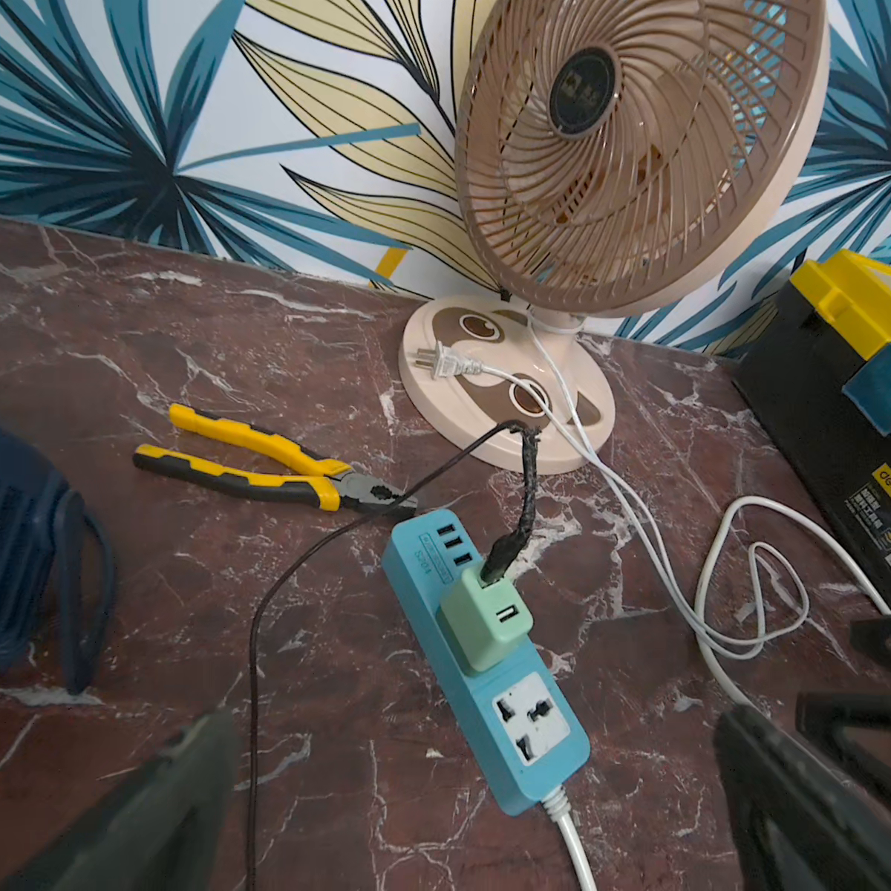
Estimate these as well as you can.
<question>Is it false that the beige desk fan sits right of the photo's centre? Answer in JSON.</question>
<answer>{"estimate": "no"}</answer>
<question>Which direction, left or right in the image, do you nudge the beige desk fan to move it nearer the green adapter? Answer in JSON.</question>
<answer>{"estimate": "left"}</answer>
